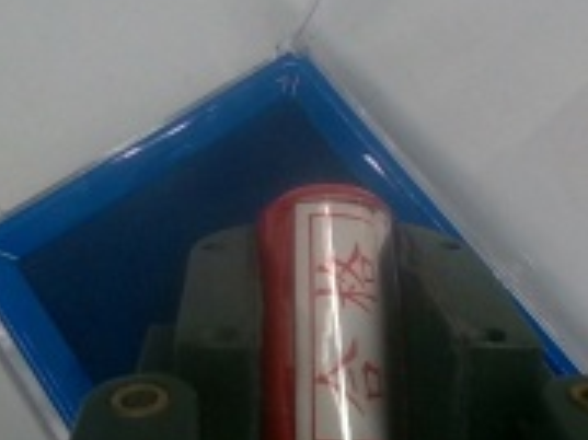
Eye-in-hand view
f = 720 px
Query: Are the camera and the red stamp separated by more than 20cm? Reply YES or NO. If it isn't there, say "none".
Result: NO
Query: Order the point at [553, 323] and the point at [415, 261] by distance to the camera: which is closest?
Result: the point at [415, 261]
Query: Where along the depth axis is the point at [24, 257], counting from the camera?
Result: ~13.4cm
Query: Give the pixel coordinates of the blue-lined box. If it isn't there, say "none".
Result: [110, 264]
